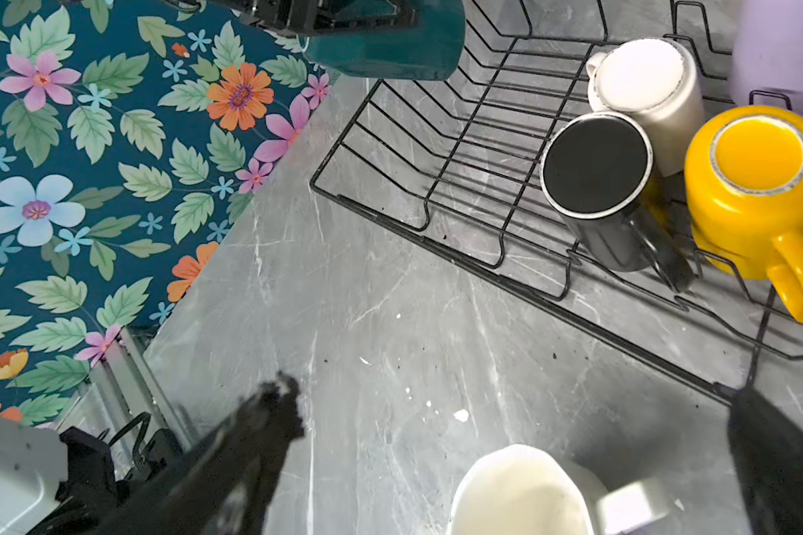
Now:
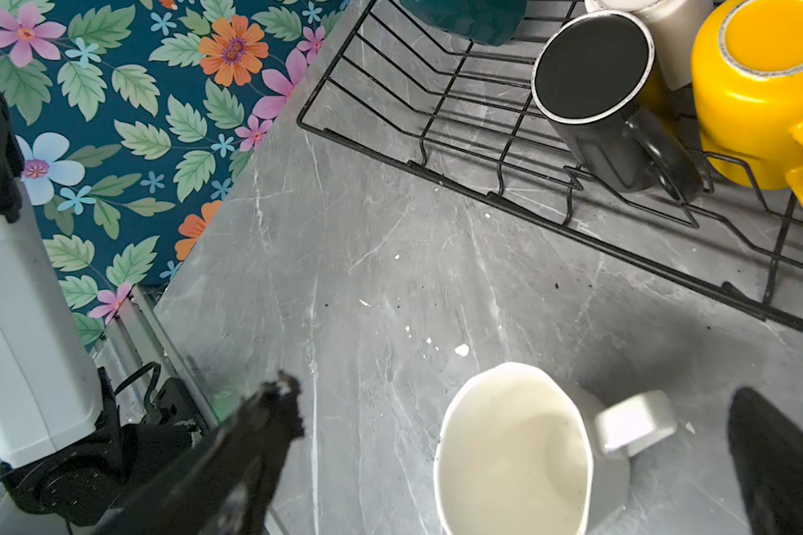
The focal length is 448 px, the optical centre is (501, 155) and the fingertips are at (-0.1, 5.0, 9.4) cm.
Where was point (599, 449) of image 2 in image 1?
[600, 533]
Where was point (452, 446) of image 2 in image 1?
[463, 523]
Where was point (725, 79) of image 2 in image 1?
[715, 190]
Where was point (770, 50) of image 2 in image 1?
[753, 169]
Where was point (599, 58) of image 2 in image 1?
[602, 159]
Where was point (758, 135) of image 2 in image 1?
[742, 239]
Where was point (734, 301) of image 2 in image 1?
[721, 397]
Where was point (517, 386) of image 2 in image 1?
[522, 465]
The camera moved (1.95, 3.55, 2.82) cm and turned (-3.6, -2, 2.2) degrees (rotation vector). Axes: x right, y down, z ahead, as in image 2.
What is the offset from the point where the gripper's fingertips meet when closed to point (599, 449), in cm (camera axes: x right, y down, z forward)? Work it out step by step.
Match in image 1: (600, 533)
Lens distortion: small, but non-square pixels can throw off triangulation
Estimated depth ≈ 20.6 cm
Right of the camera ≈ 4.5 cm
Down from the camera ≈ 12.7 cm
Offset = (right, down, depth) - fingertips = (4.5, 12.7, 20.6) - (-0.1, 5.0, 9.4) = (4.6, 7.7, 11.2) cm
Is that point where the fingertips would close? no
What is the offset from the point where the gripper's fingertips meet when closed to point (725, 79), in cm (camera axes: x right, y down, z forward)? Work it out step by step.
Match in image 1: (715, 190)
Lens distortion: small, but non-square pixels can throw off triangulation
Estimated depth ≈ 23.1 cm
Right of the camera ≈ 11.5 cm
Down from the camera ≈ -3.7 cm
Offset = (right, down, depth) - fingertips = (11.5, -3.7, 23.1) - (-0.1, 5.0, 9.4) = (11.6, -8.7, 13.7) cm
Is that point where the fingertips would close? no
